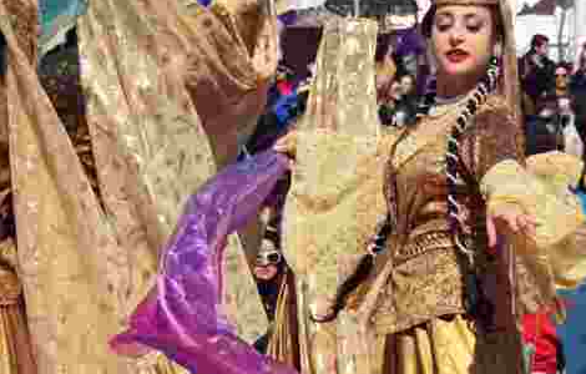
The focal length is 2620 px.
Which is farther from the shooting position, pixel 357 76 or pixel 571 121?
pixel 571 121

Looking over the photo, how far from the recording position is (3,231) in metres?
7.04

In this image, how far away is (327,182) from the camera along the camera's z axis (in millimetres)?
7113

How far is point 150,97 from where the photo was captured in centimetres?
842

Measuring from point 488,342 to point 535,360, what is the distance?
149 inches

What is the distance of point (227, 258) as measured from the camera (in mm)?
8416

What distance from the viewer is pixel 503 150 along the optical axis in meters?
6.60

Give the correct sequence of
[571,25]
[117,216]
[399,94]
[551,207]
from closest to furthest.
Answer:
[551,207] → [117,216] → [399,94] → [571,25]

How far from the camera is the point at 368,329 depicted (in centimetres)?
702

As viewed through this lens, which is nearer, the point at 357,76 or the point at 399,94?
the point at 357,76

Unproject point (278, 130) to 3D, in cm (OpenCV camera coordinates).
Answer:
(-6, -23, 1044)

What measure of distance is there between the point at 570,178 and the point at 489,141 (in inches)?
9.9

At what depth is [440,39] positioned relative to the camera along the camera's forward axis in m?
6.87

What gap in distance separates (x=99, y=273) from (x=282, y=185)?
1.49m

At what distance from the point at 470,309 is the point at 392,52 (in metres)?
3.59

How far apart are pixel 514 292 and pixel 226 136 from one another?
2.29 meters

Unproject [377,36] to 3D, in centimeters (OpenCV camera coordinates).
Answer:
(29, -52, 909)

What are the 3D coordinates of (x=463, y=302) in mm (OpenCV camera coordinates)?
(438, 297, 6751)

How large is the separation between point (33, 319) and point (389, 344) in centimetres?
94

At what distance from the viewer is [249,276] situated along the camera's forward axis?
27.9 feet

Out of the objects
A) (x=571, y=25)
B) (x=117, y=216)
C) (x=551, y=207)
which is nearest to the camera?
(x=551, y=207)

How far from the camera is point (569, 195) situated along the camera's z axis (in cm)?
659

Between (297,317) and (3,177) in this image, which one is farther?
(297,317)
